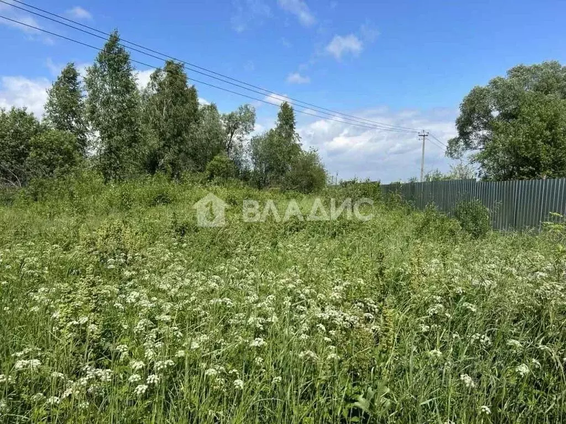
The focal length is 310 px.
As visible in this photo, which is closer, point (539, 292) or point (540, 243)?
point (539, 292)

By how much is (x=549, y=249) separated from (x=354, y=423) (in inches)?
199

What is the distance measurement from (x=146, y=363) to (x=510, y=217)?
33.7 ft

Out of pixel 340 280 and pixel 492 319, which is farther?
pixel 340 280

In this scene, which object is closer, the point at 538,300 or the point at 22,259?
the point at 538,300

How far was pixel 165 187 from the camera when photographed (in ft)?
36.8

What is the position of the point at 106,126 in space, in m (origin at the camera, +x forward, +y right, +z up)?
(19.69, -11.30, 5.48)

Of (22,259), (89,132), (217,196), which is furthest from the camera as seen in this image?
(89,132)

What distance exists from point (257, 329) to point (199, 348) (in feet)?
1.68

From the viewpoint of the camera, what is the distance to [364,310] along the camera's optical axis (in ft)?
8.37

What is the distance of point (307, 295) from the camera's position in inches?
111

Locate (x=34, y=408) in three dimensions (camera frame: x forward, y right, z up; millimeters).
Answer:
(1467, -1188, -942)

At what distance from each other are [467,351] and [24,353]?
2763mm

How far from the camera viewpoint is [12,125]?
21.5m

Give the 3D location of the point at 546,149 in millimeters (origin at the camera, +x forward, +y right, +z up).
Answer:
(16531, 14195, 3381)

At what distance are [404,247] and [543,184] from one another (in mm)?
5433

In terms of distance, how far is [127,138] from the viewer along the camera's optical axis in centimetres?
2033

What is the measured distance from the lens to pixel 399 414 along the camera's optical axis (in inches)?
62.4

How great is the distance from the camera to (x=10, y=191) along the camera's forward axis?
1148 cm

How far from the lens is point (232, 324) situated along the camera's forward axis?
225 centimetres

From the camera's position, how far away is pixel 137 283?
10.2ft

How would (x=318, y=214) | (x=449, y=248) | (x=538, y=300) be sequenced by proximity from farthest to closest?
(x=318, y=214)
(x=449, y=248)
(x=538, y=300)

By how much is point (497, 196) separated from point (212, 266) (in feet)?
29.9
